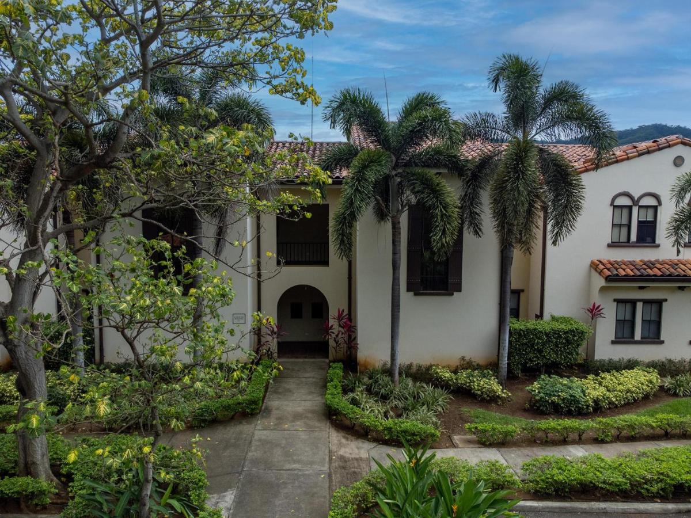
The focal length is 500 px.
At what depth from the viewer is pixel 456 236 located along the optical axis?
42.4 feet

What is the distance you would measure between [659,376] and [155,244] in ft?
47.1

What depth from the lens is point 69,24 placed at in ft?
18.9

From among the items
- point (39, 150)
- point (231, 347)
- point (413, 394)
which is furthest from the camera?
point (413, 394)

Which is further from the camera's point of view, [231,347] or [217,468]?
[217,468]

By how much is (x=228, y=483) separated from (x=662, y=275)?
12.6 m

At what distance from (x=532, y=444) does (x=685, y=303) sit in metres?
7.99

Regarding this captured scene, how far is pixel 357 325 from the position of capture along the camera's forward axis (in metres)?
14.2

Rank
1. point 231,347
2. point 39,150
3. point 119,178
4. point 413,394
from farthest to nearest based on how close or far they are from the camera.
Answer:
point 413,394, point 119,178, point 39,150, point 231,347

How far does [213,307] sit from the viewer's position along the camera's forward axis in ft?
20.4

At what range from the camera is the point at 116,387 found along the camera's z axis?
5926mm

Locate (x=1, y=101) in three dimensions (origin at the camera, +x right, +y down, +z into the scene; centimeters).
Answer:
(-588, -270, 847)

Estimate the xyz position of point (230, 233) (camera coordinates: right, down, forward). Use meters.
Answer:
(-3.13, -0.68, 13.45)

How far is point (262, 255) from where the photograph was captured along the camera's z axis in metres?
15.2

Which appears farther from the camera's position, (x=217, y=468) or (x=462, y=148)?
(x=462, y=148)

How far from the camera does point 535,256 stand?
51.0ft

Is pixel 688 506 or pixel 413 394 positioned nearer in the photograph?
pixel 688 506

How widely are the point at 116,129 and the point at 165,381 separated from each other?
625 centimetres

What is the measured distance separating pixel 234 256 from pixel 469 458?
803 centimetres

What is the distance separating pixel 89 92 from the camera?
25.6ft

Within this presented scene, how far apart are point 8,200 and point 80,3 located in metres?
3.30

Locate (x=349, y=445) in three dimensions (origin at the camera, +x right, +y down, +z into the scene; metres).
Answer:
(0.09, 3.82, 10.16)

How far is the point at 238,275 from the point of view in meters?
13.8
